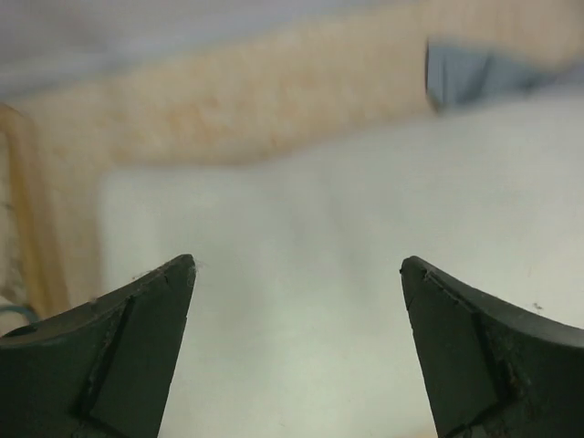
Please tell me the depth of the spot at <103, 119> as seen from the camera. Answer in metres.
0.484 metres.
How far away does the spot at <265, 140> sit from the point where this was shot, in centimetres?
49.1 centimetres.
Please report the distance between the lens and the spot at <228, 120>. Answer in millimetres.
494 millimetres.
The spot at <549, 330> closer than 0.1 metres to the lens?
Yes.
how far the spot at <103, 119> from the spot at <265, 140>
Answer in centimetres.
22.3 centimetres.
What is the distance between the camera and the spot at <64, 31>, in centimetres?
44.8 centimetres.
